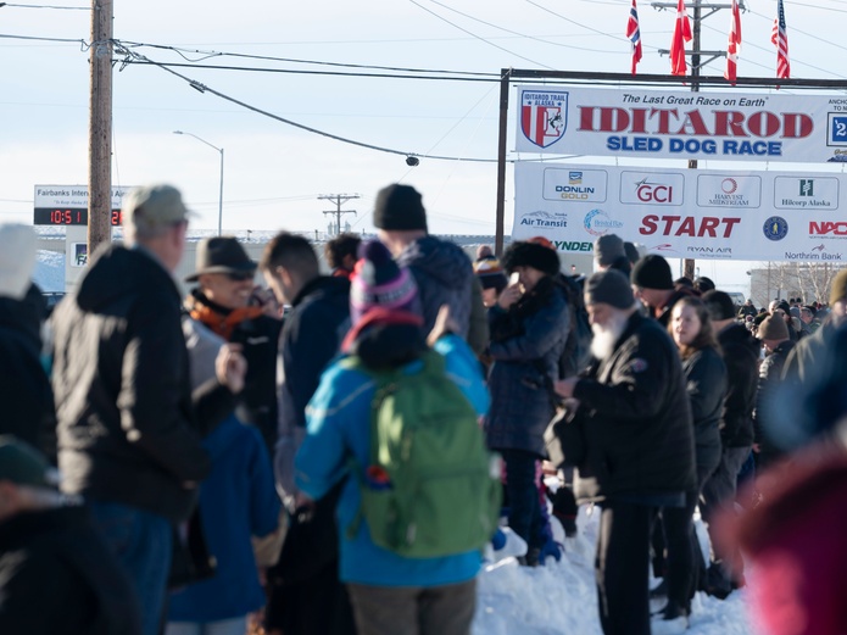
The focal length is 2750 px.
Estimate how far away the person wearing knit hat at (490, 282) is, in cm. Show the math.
Endpoints: (479, 258), (492, 306)
Real size ≈ 33.7 cm
Apparent size = √((492 - 479)² + (306 - 258)²) = 50 px
Distance = focal length · real size / apparent size = 2750 · 33.7 / 50 = 1853.5 cm
